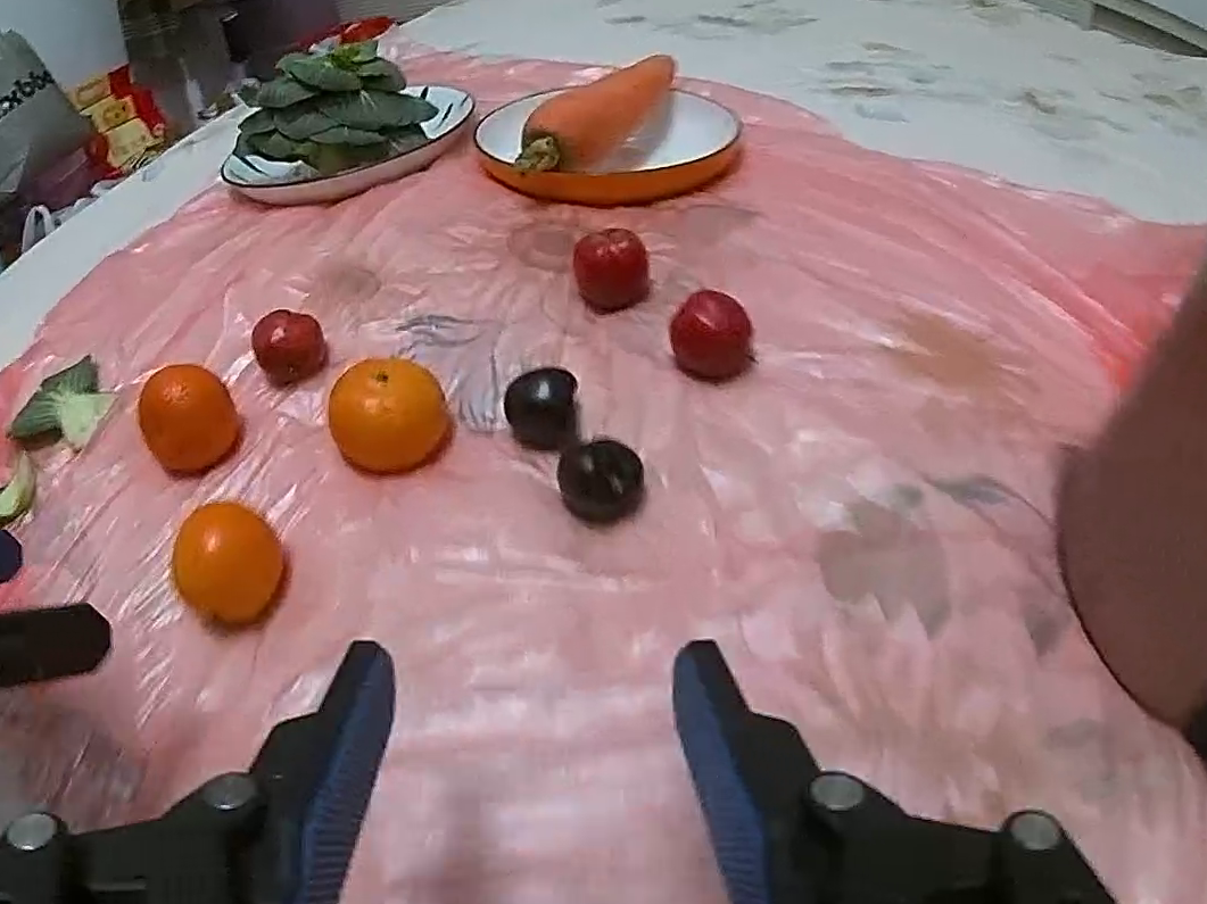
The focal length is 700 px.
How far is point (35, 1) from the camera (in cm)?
110.1
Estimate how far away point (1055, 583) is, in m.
0.194
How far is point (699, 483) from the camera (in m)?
0.230
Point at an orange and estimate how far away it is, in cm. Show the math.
Location: (385, 412)
Endpoints: (328, 415), (448, 415)
Size in pixels = 448 - 328 = 120 px
True size ~ 4.4 cm
Depth = focal length * true size / size in pixels = 700 * 4.4 / 120 = 25.7 cm
